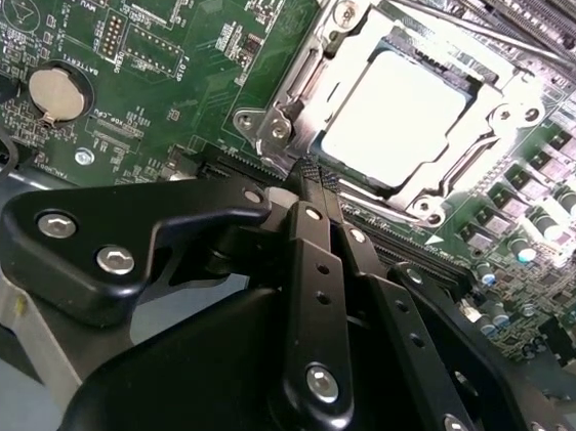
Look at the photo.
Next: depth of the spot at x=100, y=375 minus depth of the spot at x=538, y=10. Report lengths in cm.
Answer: -7.7
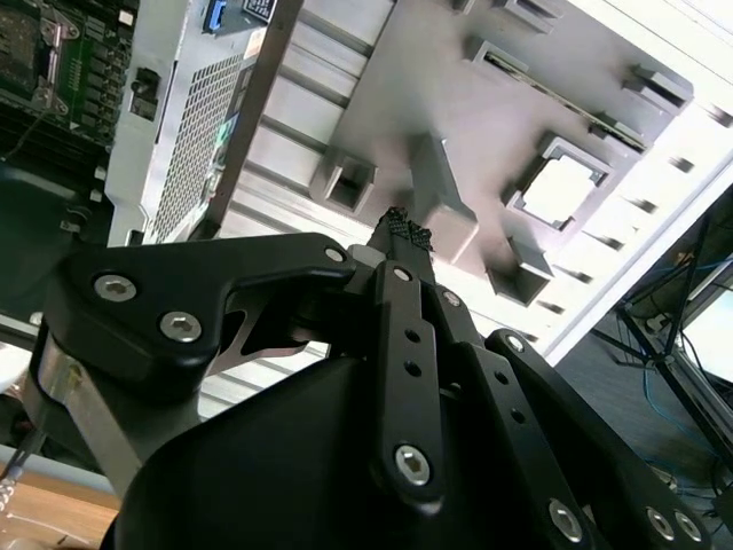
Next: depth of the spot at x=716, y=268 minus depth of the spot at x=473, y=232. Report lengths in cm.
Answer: 84.5
